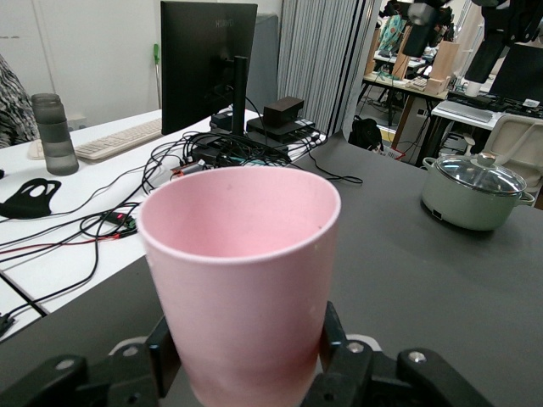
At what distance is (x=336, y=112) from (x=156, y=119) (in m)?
0.740

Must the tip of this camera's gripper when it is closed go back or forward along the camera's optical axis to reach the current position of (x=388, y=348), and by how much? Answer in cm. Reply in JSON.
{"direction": "forward", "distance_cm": 41.8}

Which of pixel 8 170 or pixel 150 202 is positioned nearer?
pixel 150 202

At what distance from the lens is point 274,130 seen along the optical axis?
125.9 cm

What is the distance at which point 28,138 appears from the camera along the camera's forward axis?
4.165ft

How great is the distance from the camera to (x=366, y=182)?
109.7cm

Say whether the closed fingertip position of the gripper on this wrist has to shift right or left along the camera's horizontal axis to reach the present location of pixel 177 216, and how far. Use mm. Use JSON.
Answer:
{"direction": "left", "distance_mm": 28}

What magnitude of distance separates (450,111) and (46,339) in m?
2.300

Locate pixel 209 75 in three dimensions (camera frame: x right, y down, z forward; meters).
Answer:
(-0.189, -0.389, 0.964)

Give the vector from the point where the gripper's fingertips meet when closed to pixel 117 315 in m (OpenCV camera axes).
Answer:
(-0.265, 0.127, 0.408)

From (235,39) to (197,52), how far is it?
0.218m

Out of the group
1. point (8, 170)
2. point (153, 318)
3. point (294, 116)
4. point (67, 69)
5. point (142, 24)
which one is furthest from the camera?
point (142, 24)

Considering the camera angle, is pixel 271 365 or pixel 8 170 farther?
pixel 8 170

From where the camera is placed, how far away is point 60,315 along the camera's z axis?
558mm

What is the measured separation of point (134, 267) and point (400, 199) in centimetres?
78.4

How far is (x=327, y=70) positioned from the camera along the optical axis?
2351mm

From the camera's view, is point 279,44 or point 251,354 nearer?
point 251,354

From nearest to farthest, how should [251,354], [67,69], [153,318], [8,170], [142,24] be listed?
[251,354]
[153,318]
[8,170]
[67,69]
[142,24]

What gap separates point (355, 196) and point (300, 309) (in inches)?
37.22

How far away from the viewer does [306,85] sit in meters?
2.493

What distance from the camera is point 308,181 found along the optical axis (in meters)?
0.138

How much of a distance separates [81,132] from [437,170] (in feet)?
3.910

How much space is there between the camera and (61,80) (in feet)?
6.605

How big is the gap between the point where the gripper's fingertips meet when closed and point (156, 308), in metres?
0.488

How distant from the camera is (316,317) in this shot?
11.2 centimetres

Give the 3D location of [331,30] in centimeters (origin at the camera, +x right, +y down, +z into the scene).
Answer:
(38.6, -120.1, 221.5)

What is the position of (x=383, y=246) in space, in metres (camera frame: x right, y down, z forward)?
(0.273, 0.099, 0.825)
